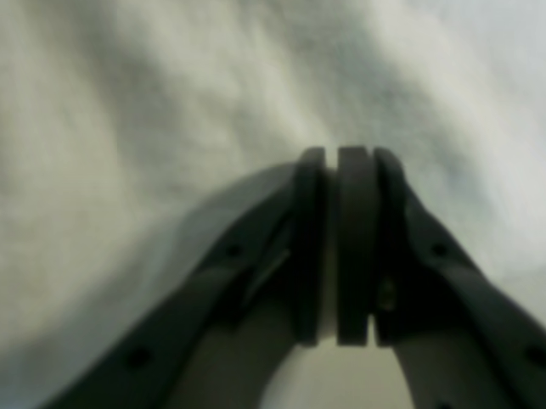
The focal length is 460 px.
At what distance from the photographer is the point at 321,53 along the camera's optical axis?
0.127 meters

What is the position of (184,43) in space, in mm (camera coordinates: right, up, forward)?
(-22, 41, 121)

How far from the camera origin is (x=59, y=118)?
0.119 m

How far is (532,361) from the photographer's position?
59 mm

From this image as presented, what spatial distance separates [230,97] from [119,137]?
2.9cm

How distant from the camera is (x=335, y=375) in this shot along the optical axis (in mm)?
120

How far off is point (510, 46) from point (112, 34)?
0.117m

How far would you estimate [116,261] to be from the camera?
0.117 meters

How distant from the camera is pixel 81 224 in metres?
0.118

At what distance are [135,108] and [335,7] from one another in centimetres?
5.9

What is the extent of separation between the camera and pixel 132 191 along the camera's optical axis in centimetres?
12.0

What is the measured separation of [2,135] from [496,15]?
0.141m

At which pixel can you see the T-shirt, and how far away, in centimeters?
(147,82), 12.0 centimeters

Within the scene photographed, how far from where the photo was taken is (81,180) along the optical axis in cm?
11.8

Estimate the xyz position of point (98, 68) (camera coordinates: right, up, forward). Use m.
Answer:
(-0.042, 0.033, 0.120)
